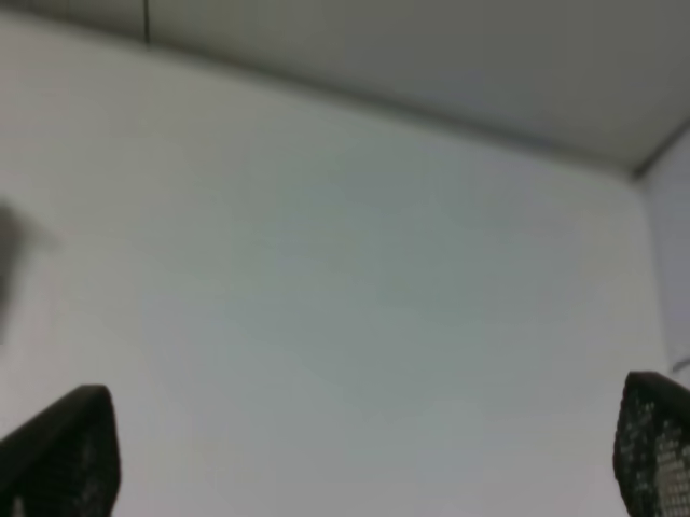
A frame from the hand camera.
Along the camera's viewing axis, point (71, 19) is 0.467m out.
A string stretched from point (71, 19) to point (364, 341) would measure 0.307m.
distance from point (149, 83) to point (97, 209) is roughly 0.107m
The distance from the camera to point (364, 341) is 0.407m.
